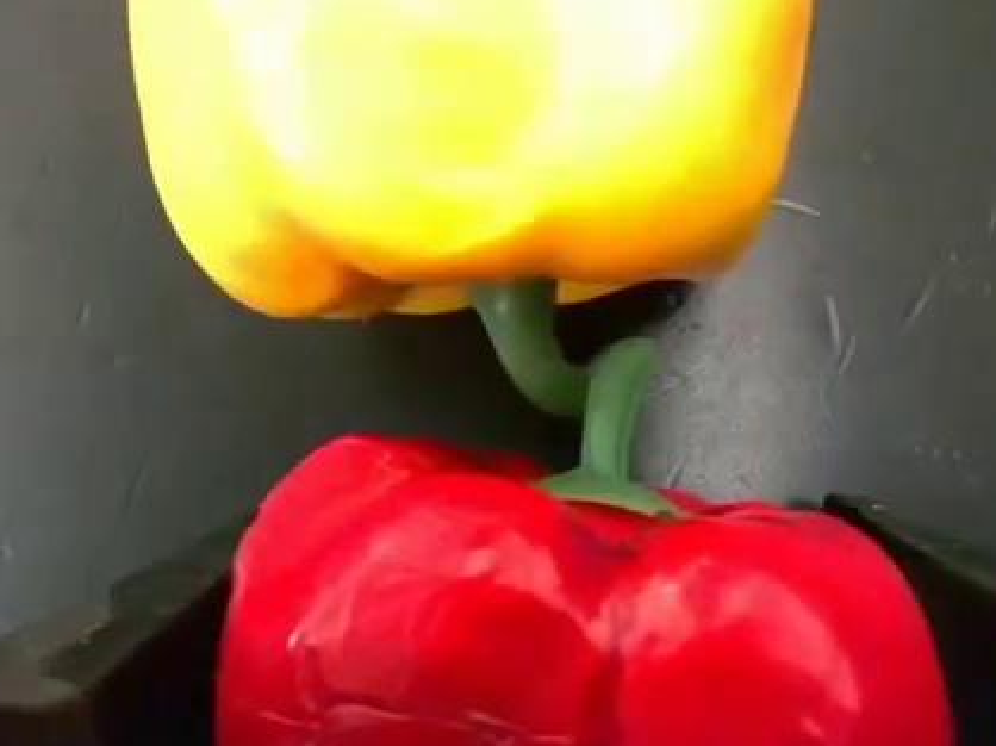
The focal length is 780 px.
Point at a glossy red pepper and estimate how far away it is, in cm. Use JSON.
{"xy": [508, 649], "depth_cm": 6.6}
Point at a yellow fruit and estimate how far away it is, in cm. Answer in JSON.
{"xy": [439, 122], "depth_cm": 6.3}
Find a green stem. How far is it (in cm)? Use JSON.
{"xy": [513, 303], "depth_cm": 8.6}
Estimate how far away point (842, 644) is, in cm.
6.7
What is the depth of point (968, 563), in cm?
8.1
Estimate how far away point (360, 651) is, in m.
0.066
